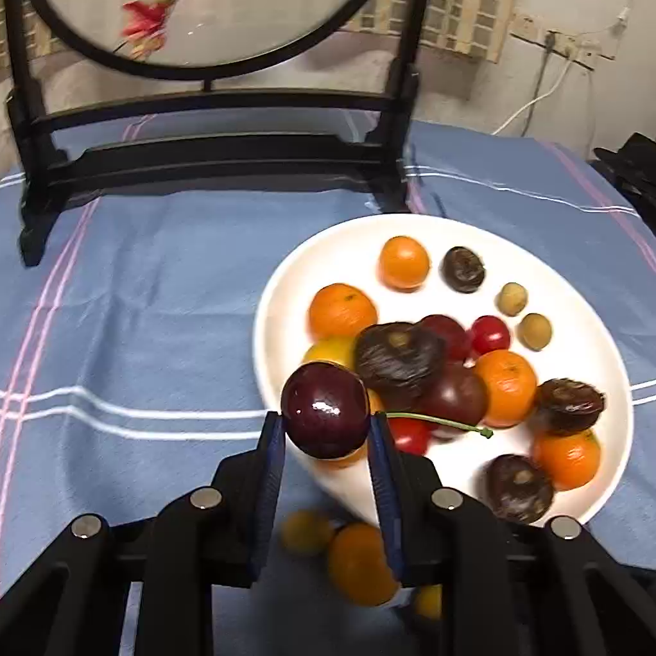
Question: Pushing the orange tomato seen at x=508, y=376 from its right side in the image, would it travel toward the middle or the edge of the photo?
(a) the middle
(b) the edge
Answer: a

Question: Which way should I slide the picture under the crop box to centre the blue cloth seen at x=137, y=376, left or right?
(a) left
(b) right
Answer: b

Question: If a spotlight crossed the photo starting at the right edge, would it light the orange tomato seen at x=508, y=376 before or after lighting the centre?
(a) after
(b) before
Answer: b

